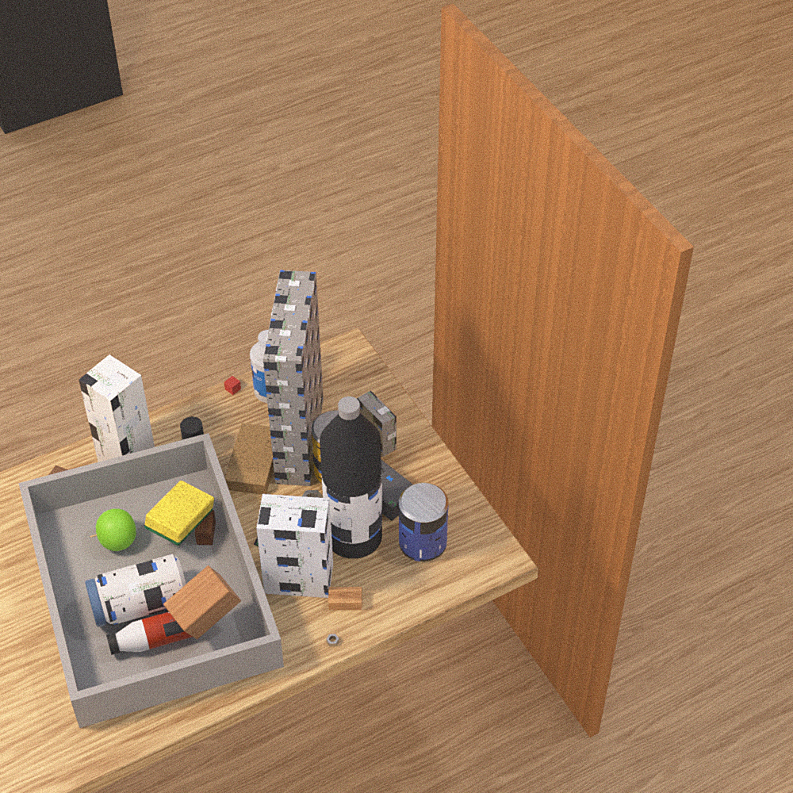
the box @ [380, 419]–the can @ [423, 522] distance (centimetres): 23
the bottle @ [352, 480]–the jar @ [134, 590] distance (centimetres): 36
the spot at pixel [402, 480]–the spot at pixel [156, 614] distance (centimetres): 43
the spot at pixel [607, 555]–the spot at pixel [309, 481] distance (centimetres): 50
